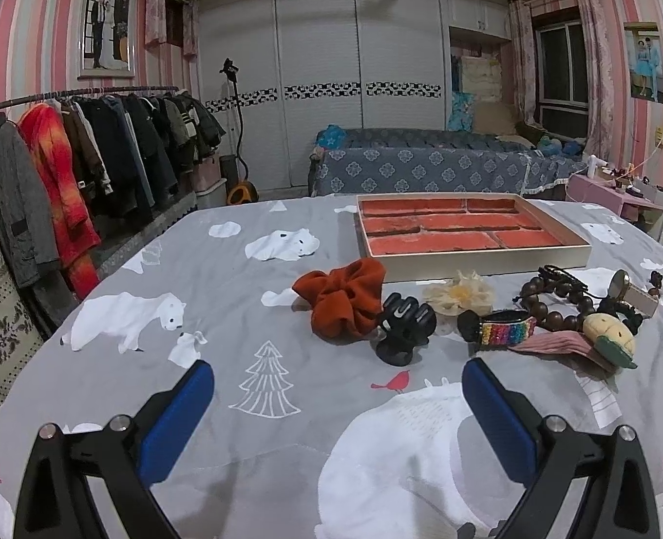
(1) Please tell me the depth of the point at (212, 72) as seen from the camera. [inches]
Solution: Maybe 111.3in.
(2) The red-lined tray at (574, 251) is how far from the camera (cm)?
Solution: Maybe 30.9cm.
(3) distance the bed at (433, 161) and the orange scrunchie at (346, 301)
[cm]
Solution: Looks like 150.6cm.
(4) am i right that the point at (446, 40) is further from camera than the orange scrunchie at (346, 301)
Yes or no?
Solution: Yes.
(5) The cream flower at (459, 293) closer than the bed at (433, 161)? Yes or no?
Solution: Yes.
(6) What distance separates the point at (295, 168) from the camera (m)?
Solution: Looks like 3.458m.
